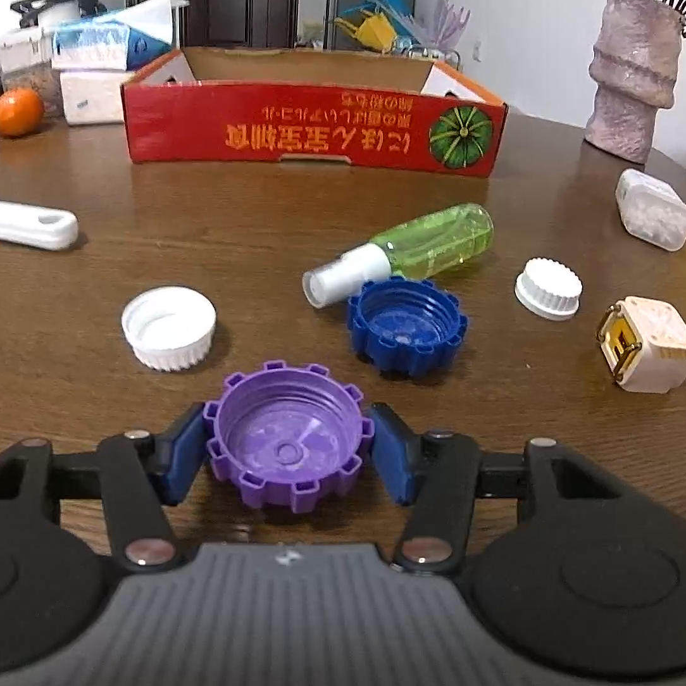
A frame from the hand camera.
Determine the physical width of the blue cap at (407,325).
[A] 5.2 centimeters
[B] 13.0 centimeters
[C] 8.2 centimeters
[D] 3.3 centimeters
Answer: A
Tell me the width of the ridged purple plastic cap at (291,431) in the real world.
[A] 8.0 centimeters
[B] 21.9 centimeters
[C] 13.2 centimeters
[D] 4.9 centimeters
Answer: D
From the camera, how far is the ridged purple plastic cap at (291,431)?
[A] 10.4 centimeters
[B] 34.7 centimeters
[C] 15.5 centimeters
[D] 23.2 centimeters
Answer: C
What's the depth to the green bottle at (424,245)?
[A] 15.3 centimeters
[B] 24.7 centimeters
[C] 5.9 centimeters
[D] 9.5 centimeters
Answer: B
